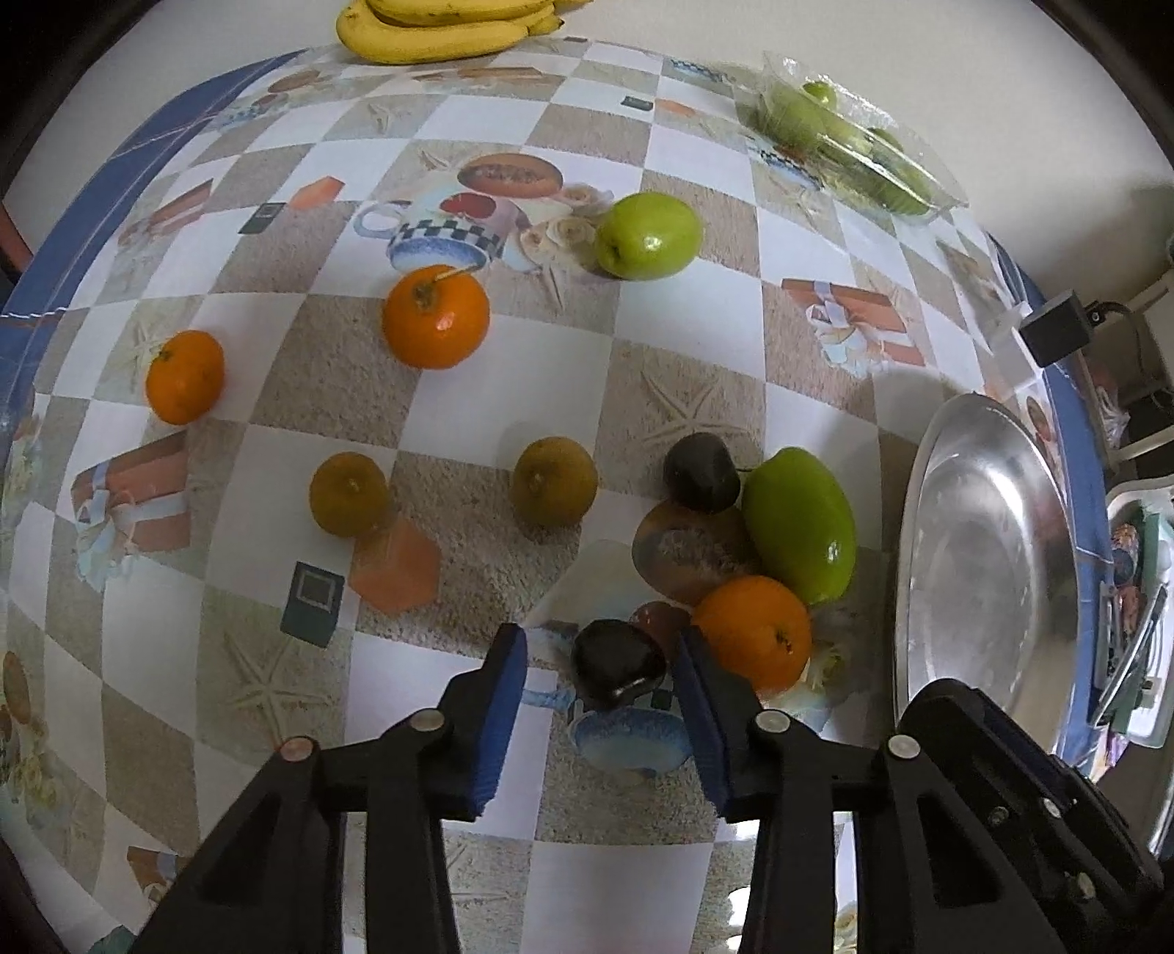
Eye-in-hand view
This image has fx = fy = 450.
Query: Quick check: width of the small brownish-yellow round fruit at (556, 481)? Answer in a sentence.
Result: The real width of the small brownish-yellow round fruit at (556, 481) is roughly 2.5 cm.
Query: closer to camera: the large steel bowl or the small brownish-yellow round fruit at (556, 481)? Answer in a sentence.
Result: Looking at the large steel bowl and the small brownish-yellow round fruit at (556, 481), the camera sits closer to the small brownish-yellow round fruit.
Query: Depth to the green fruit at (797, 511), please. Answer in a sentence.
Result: From the lens, the green fruit at (797, 511) is about 13.3 cm away.
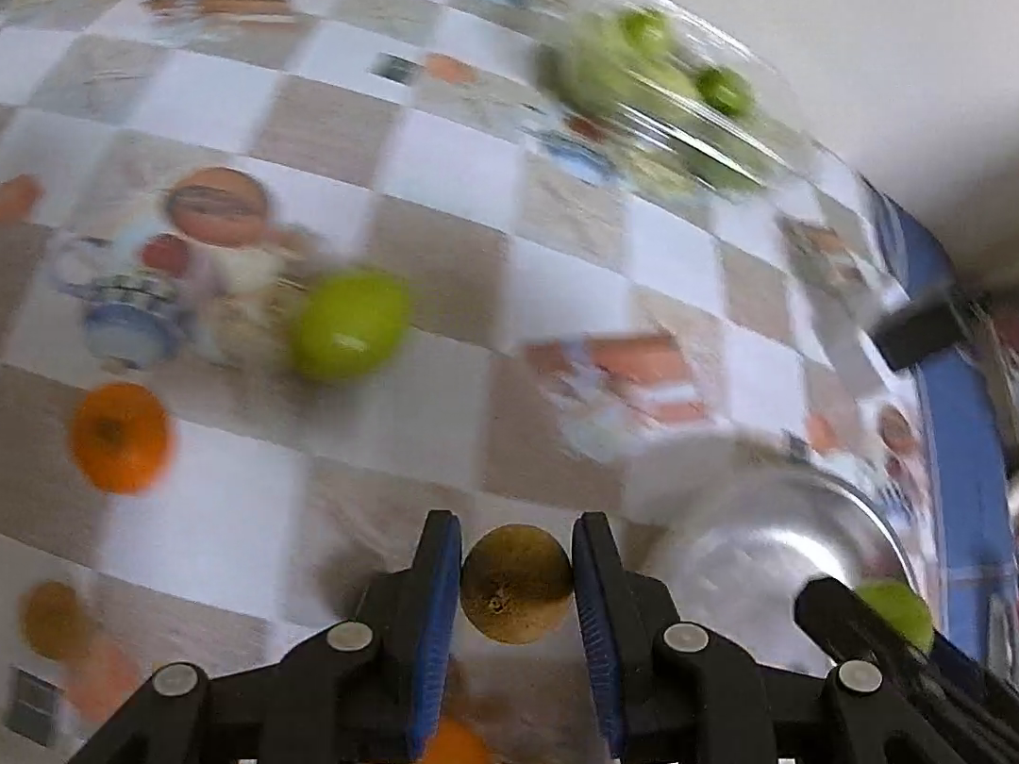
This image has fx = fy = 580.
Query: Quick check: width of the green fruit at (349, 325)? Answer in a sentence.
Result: The real width of the green fruit at (349, 325) is roughly 4.1 cm.
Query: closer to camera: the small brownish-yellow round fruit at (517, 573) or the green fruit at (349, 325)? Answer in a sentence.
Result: Looking at the small brownish-yellow round fruit at (517, 573) and the green fruit at (349, 325), the camera sits closer to the small brownish-yellow round fruit.
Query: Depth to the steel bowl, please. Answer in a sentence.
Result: From the lens, the steel bowl is about 25.4 cm away.
